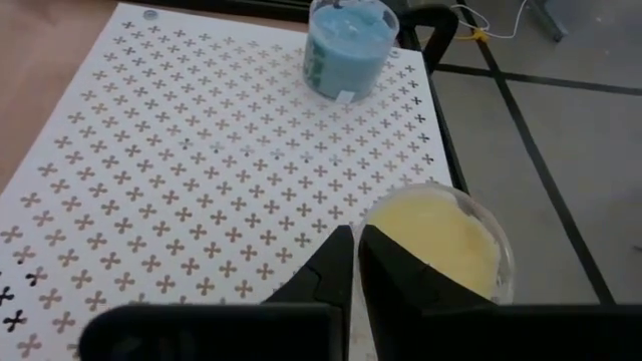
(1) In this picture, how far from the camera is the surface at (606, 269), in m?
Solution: 1.299 meters.
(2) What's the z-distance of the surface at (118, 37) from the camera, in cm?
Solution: 19.8 centimeters.
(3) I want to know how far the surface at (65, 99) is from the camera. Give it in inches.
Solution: 6.6 inches.
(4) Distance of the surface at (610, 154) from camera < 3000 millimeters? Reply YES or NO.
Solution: YES.
